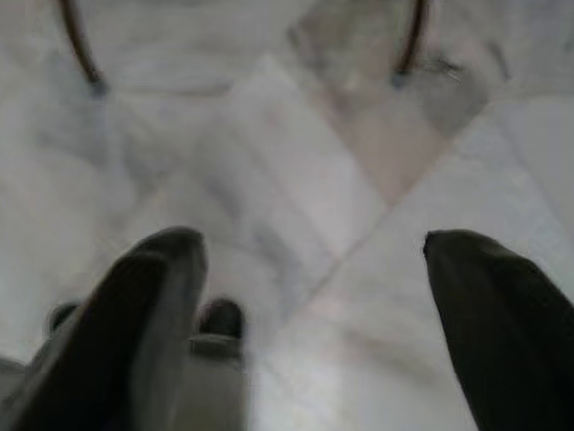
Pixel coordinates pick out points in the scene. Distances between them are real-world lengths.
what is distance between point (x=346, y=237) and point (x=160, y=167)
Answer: 30.1 cm
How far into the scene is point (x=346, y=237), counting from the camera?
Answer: 64.5 cm
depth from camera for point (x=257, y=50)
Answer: 66.2 cm
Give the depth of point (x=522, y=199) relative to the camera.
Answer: 66.2 cm
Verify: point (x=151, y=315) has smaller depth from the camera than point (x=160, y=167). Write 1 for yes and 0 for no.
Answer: 1
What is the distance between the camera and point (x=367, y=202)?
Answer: 65.0 cm
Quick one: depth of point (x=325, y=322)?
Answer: 63.4 cm
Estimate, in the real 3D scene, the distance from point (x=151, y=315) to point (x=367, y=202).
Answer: 60.4 cm
